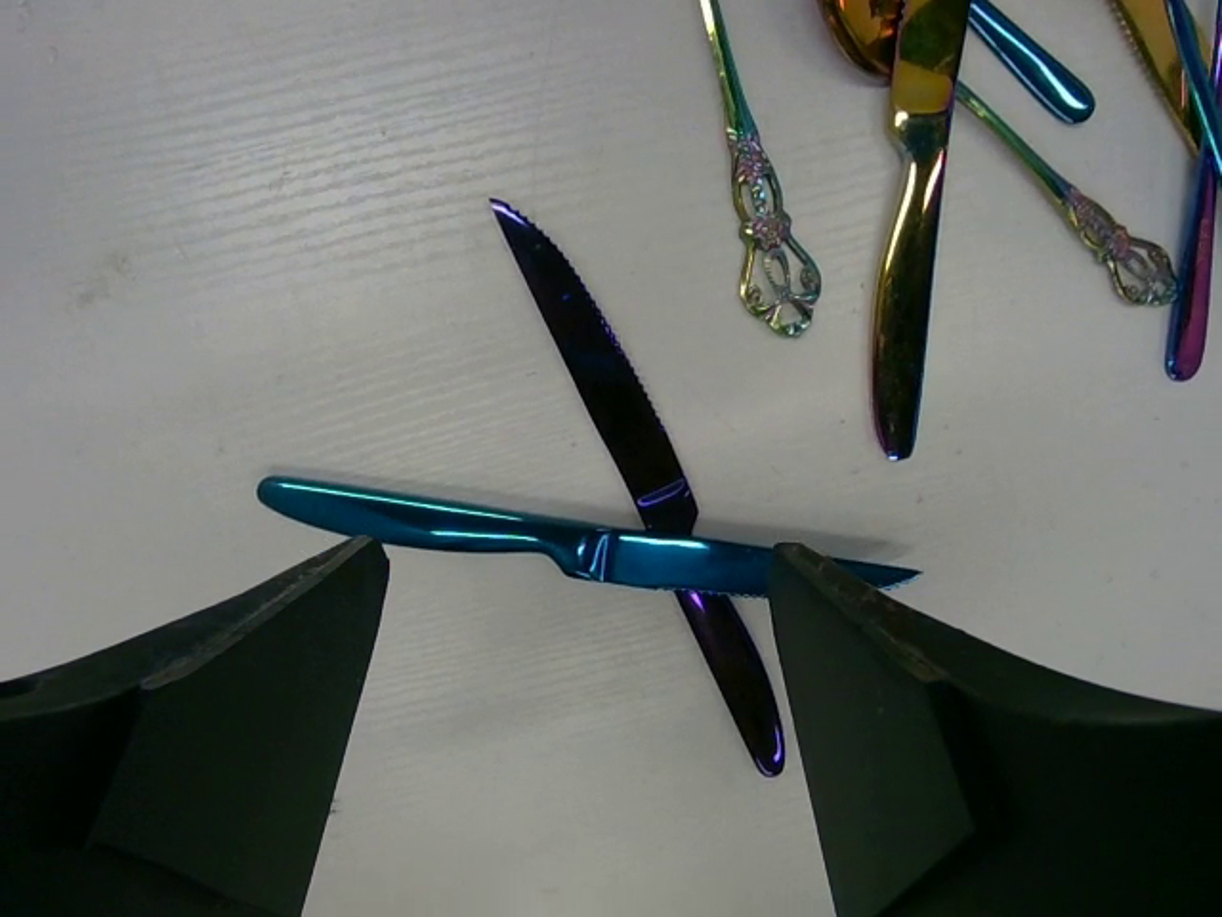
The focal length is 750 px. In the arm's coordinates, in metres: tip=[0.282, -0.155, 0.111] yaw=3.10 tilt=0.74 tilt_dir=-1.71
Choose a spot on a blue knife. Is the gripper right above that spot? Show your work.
Blue knife: pixel (592, 553)
Spot straight below the gripper: (562, 480)
Error right in the picture ≈ 0.009 m
Error up in the picture ≈ -0.024 m
Picture right, in the arm's axes = (cos(yaw), sin(yaw)) = (cos(3.10), sin(3.10)) = (-0.999, 0.042)
Picture up, in the arm's axes = (-sin(yaw), cos(yaw)) = (-0.042, -0.999)
Move = error right * picture right + error up * picture up = 0.009 * (-0.999, 0.042) + (-0.024) * (-0.042, -0.999) = (-0.008, 0.024) m
Target = tip + move = (0.282, -0.155) + (-0.008, 0.024) = (0.274, -0.131) m
Distance to move = sqrt((-0.008)^2 + 0.024^2) = 0.025 m
Lined up (within 0.02 m)? 0.025 >= 0.02, so no
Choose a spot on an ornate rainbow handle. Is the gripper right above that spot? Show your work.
Ornate rainbow handle: pixel (778, 287)
Spot straight below the gripper: (562, 480)
Error right in the picture ≈ 0.067 m
Error up in the picture ≈ 0.062 m
Picture right, in the arm's axes = (cos(yaw), sin(yaw)) = (cos(3.10), sin(3.10)) = (-0.999, 0.042)
Picture up, in the arm's axes = (-sin(yaw), cos(yaw)) = (-0.042, -0.999)
Move = error right * picture right + error up * picture up = 0.067 * (-0.999, 0.042) + 0.062 * (-0.042, -0.999) = (-0.070, -0.059) m
Target = tip + move = (0.282, -0.155) + (-0.070, -0.059) = (0.212, -0.214) m
Distance to move = sqrt((-0.070)^2 + (-0.059)^2) = 0.092 m
Lined up (within 0.02 m)? 0.092 >= 0.02, so no
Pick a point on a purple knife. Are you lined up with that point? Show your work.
Purple knife: pixel (617, 402)
Spot straight below the gripper: (562, 480)
Error right in the picture ≈ 0.017 m
Error up in the picture ≈ 0.026 m
Picture right, in the arm's axes = (cos(yaw), sin(yaw)) = (cos(3.10), sin(3.10)) = (-0.999, 0.042)
Picture up, in the arm's axes = (-sin(yaw), cos(yaw)) = (-0.042, -0.999)
Move = error right * picture right + error up * picture up = 0.017 * (-0.999, 0.042) + 0.026 * (-0.042, -0.999) = (-0.018, -0.025) m
Target = tip + move = (0.282, -0.155) + (-0.018, -0.025) = (0.264, -0.180) m
Distance to move = sqrt((-0.018)^2 + (-0.025)^2) = 0.031 m
Lined up (within 0.02 m)? 0.031 >= 0.02, so no
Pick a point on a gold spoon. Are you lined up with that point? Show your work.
Gold spoon: pixel (1138, 277)
Spot straight below the gripper: (562, 480)
Error right in the picture ≈ 0.186 m
Error up in the picture ≈ 0.067 m
Picture right, in the arm's axes = (cos(yaw), sin(yaw)) = (cos(3.10), sin(3.10)) = (-0.999, 0.042)
Picture up, in the arm's axes = (-sin(yaw), cos(yaw)) = (-0.042, -0.999)
Move = error right * picture right + error up * picture up = 0.186 * (-0.999, 0.042) + 0.067 * (-0.042, -0.999) = (-0.189, -0.059) m
Target = tip + move = (0.282, -0.155) + (-0.189, -0.059) = (0.093, -0.214) m
Distance to move = sqrt((-0.189)^2 + (-0.059)^2) = 0.198 m
Lined up (within 0.02 m)? 0.198 >= 0.02, so no
